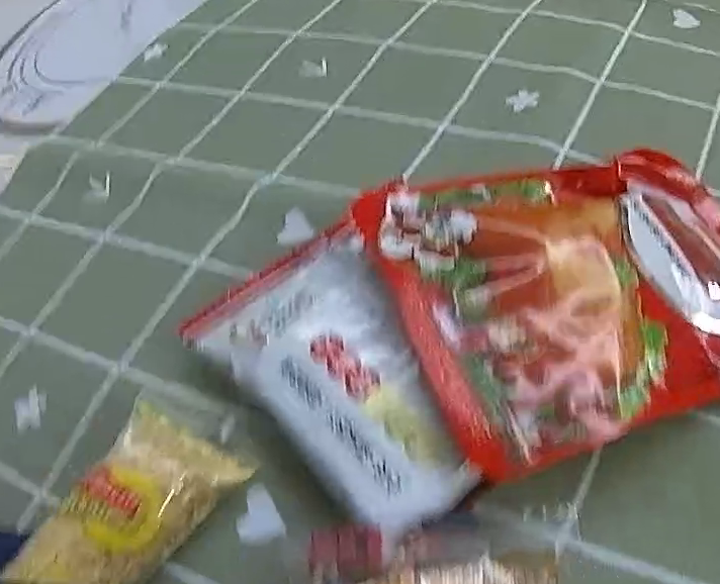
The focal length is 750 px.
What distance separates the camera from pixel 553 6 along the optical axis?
0.345 metres

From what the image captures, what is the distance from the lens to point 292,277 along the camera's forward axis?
0.224 meters

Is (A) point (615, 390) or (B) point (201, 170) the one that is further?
(B) point (201, 170)

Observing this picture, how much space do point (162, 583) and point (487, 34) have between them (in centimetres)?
26.9

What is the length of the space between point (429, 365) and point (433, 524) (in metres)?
0.039

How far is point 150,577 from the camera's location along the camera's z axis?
184 millimetres

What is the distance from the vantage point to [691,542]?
166 mm

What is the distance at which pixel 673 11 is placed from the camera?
1.086 ft

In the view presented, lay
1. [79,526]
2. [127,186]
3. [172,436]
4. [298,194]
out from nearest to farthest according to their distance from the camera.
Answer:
1. [79,526]
2. [172,436]
3. [298,194]
4. [127,186]

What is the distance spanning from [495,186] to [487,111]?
0.075 m

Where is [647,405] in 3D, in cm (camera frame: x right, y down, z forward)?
(7.2, 2.7, 17.7)

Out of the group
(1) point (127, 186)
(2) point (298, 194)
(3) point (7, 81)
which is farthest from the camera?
(3) point (7, 81)

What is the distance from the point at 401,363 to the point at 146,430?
0.071m

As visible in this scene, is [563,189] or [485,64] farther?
[485,64]

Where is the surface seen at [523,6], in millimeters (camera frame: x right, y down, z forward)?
(76, -143, 348)

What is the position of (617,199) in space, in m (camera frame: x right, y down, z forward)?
(0.077, -0.030, 0.218)

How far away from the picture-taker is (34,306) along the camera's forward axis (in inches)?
10.54

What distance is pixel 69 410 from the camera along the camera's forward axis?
0.232 metres

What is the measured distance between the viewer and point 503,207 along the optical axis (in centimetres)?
22.0

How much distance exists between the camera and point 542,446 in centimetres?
17.0

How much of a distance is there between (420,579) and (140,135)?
0.256 meters

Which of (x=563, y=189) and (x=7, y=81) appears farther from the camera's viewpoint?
(x=7, y=81)
